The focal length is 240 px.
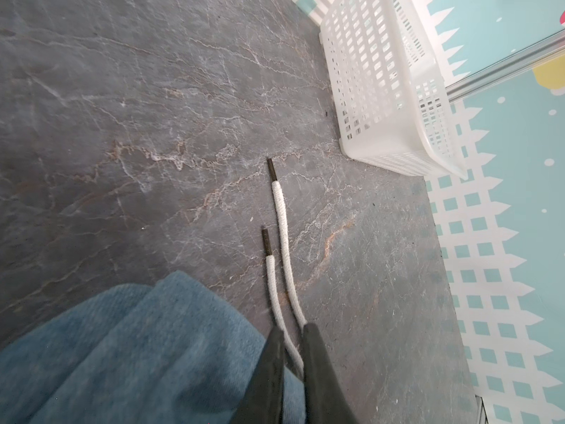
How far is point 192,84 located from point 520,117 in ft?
2.194

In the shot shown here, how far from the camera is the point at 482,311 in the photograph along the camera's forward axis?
550mm

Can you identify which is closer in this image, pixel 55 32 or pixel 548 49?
pixel 55 32

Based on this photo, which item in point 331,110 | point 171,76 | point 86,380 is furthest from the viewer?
point 331,110

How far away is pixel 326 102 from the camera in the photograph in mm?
293

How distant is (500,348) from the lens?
52.6cm

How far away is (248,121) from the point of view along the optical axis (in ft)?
0.652

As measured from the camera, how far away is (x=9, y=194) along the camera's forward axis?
10.1 cm

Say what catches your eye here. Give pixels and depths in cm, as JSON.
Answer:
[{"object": "white drawstring", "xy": [281, 220], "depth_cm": 19.7}]

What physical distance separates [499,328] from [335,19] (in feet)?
2.236

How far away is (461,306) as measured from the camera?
573 mm

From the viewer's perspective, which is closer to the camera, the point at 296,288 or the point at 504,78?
the point at 296,288

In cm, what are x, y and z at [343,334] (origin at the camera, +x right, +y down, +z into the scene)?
(5.8, 10.8, 22.5)

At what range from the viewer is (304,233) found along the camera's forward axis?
21.8 centimetres

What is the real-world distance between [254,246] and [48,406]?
0.116 m

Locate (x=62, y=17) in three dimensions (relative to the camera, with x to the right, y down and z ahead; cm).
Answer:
(-11.5, -9.5, 12.6)

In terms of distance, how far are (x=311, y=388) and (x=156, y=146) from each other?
0.461 ft

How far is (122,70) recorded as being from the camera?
140 mm
